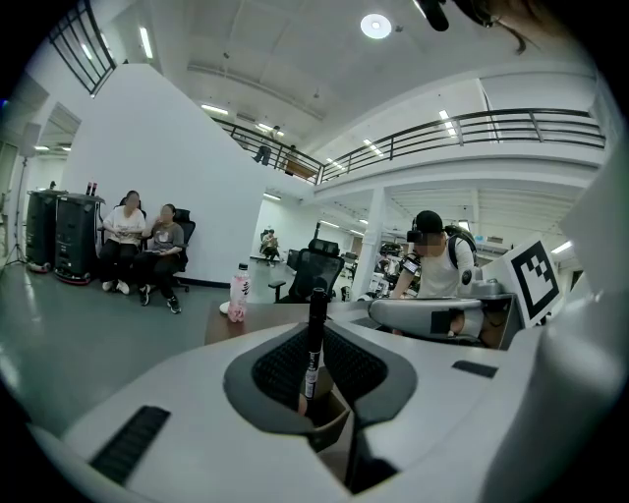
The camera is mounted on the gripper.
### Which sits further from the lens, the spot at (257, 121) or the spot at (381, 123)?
The spot at (257, 121)

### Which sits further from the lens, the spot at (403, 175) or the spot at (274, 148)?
The spot at (274, 148)

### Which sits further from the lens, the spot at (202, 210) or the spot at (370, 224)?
The spot at (370, 224)

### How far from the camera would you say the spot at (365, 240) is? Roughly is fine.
2.6 m

